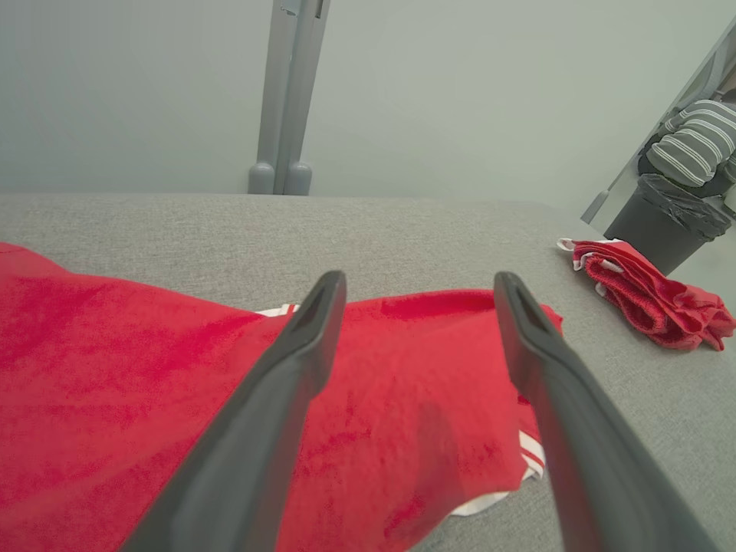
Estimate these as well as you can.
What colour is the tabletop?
Speckled grey
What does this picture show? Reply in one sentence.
Two gripper fingers reach over a spread-out red cloth on a flat surface, with a crumpled cloth off to the right and a bin beyond it.
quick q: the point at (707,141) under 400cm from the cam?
yes
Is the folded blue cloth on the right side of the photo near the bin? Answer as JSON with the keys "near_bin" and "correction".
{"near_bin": true, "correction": "The folded cloth on the right is red, not blue."}
